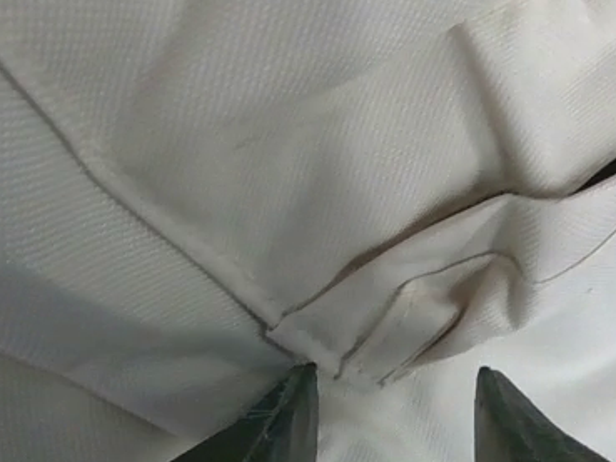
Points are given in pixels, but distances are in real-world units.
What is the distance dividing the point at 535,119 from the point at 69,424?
11.1 cm

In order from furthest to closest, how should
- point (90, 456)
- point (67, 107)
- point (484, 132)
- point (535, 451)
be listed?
1. point (484, 132)
2. point (90, 456)
3. point (67, 107)
4. point (535, 451)

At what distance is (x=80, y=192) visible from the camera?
11.7 cm

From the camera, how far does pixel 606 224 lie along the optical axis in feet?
0.525

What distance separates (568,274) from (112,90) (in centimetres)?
10.2

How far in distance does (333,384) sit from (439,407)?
0.031 metres

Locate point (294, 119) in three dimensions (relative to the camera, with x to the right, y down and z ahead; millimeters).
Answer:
(-2, -20, 132)

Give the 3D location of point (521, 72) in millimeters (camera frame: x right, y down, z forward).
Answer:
(45, -33, 151)

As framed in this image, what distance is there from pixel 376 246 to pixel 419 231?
1.1 centimetres

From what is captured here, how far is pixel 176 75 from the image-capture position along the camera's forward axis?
0.119 m

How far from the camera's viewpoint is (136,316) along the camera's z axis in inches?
4.98

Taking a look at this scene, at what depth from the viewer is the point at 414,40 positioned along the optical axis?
140 millimetres

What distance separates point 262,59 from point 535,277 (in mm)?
74

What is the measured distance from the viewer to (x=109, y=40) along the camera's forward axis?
4.46 inches

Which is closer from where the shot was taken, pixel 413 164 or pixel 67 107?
pixel 67 107

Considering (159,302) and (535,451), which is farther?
(159,302)

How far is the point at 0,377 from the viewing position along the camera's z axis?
4.80 inches

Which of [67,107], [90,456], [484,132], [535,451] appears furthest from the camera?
[484,132]

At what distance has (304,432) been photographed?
0.124 meters

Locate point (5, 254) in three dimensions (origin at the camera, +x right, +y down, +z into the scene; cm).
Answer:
(-4.4, 0.4, 11.3)

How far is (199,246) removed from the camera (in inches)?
5.05
